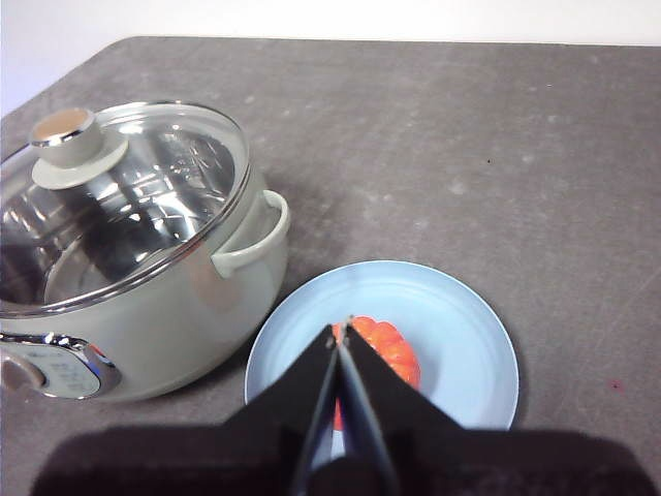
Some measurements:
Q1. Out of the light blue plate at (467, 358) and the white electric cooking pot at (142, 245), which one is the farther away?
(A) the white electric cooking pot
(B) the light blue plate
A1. A

